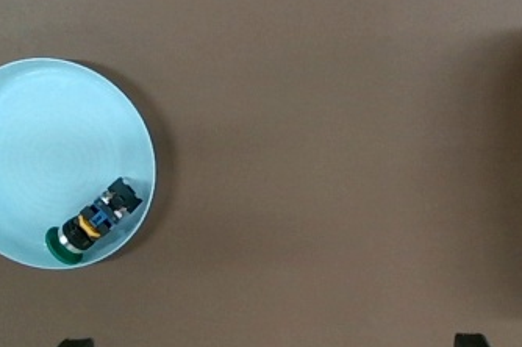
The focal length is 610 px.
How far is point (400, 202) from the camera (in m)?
0.528
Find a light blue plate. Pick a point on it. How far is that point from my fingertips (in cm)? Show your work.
Where the fingertips would meet: pixel (279, 346), depth ≈ 16.4 cm
Light blue plate: pixel (42, 133), depth ≈ 53.4 cm
Forward = object depth - fingertip depth = 53.4 - 16.4 = 37.0 cm
Right of the fingertips ≈ -23.3 cm
Down from the fingertips ≈ -4.8 cm
Distance = sqrt(forward^2 + right^2 + down^2) = sqrt(37.0^2 + (-23.3)^2 + (-4.8)^2) = 44.0 cm
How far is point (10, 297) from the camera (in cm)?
56.1
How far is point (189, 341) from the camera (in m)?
0.557
